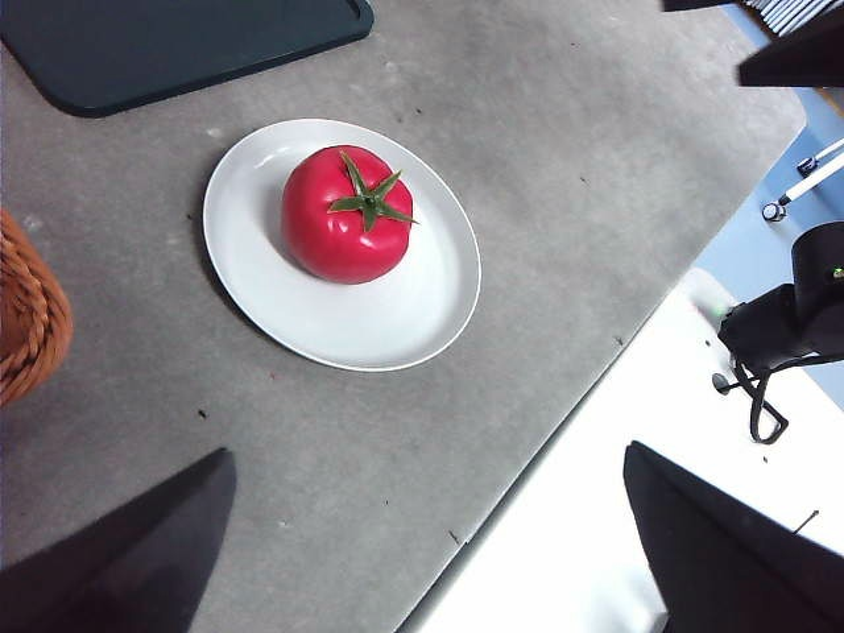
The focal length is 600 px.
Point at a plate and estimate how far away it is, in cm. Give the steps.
Location: (410, 310)
Opposite edges: (220, 160), (463, 330)
Apparent span = sqrt((463 - 220)^2 + (330 - 160)^2) = 297 px
Real span: about 19.0 cm
Distance from the camera = focal length * real span / apparent span = 600 * 19.0 / 297 = 38.4 cm
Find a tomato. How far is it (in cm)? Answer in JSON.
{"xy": [346, 215], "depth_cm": 35.2}
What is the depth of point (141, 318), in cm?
32.7
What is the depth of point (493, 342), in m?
0.432
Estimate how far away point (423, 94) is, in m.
0.506
